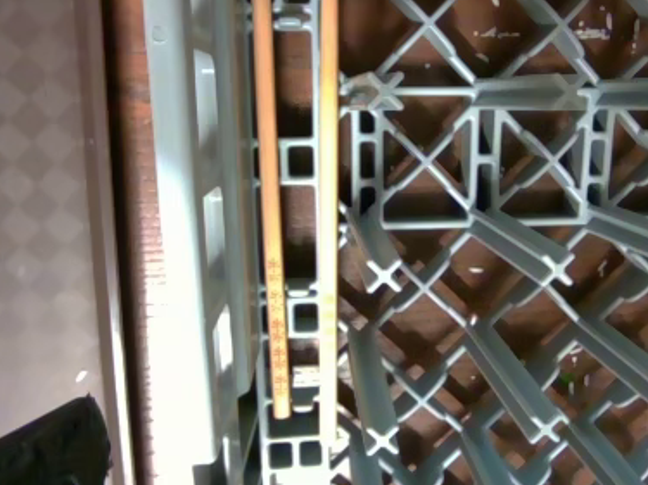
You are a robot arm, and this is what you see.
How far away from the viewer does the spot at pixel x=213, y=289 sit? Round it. about 17 centimetres
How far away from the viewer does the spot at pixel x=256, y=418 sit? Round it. about 25 centimetres
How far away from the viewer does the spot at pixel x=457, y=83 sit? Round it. about 23 centimetres
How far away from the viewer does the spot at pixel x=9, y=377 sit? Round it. about 26 centimetres
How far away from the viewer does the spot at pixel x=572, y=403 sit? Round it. about 27 centimetres
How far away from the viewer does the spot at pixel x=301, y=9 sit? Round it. about 22 centimetres
